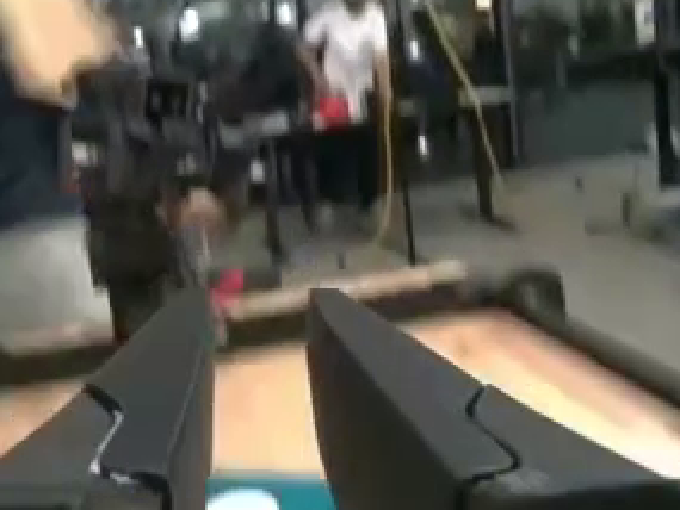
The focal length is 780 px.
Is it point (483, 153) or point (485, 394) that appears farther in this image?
point (483, 153)

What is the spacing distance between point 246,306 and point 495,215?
4.626 meters

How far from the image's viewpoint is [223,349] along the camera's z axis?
786 mm

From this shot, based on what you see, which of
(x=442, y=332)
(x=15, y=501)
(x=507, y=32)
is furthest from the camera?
(x=507, y=32)

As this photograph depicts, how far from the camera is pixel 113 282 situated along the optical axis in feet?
2.385

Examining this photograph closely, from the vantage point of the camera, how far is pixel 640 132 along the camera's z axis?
4842mm

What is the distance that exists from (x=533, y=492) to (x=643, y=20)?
470.5 centimetres

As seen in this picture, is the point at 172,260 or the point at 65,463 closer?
the point at 65,463

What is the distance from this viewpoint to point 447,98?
4674 millimetres

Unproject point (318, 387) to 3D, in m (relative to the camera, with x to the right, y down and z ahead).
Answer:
(-0.003, 0.017, 0.102)

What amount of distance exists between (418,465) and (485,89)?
479.2cm

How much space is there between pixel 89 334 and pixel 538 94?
4300mm

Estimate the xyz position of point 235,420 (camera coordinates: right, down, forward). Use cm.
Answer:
(-8.6, 13.3, 63.2)

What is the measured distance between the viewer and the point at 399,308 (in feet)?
2.760

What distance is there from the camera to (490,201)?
5474mm

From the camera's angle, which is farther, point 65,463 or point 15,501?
point 65,463

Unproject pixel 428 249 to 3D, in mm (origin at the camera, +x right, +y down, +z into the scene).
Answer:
(491, -43, 4723)

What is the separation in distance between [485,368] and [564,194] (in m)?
5.077

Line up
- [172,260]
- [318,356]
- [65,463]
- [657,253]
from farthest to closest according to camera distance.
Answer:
[657,253]
[172,260]
[318,356]
[65,463]

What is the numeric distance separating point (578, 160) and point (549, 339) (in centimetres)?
438.4

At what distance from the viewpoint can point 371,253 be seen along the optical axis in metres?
4.604

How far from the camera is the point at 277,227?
5287mm

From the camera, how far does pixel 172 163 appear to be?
544 mm
